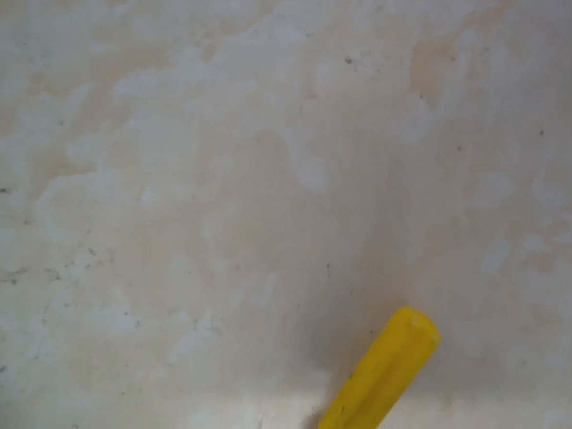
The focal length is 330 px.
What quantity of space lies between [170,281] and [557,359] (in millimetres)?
146

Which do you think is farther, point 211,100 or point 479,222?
point 211,100

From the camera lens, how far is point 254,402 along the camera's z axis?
122 mm

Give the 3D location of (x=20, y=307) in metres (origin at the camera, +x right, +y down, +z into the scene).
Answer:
(-0.100, 0.035, 0.144)

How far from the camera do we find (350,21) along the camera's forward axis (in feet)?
0.390

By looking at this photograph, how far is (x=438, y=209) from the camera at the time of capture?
10.9 centimetres

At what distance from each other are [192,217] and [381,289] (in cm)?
7.4

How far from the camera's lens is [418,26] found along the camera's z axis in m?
0.113

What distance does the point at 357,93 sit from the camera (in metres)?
0.117

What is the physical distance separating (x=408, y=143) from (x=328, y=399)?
0.093 metres

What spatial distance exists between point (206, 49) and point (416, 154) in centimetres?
8.2

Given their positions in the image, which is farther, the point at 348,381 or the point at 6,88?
the point at 6,88

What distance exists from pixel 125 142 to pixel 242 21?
2.30 inches

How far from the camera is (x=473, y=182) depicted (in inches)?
4.20

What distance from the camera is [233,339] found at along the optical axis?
12.4cm

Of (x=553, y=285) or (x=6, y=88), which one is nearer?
(x=553, y=285)

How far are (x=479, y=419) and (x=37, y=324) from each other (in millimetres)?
173

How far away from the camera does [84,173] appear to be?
5.48 inches

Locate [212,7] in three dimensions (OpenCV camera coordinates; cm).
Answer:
(-2.3, -6.6, 13.0)

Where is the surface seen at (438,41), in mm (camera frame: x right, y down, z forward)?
(54, -55, 112)

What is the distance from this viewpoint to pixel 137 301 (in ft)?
0.437
